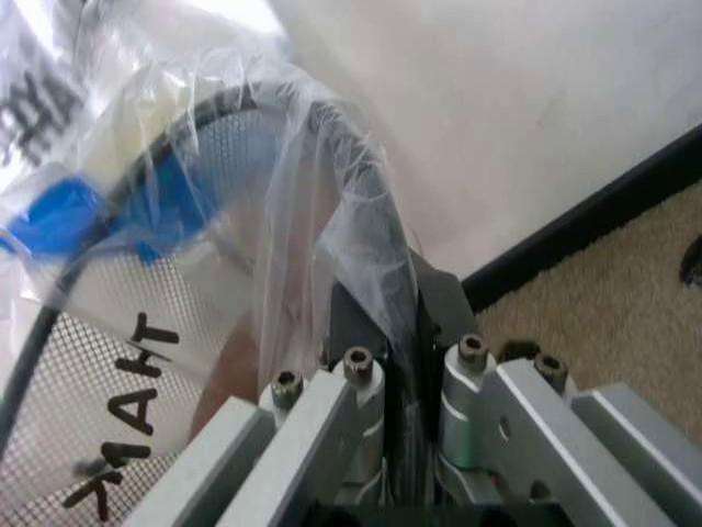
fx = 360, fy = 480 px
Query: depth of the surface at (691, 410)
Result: 31.4 centimeters.
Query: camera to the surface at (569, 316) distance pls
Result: 41.4 centimeters.
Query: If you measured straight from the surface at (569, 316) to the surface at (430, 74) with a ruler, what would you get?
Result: 26.7 centimeters.
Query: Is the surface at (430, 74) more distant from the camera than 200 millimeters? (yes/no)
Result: Yes.
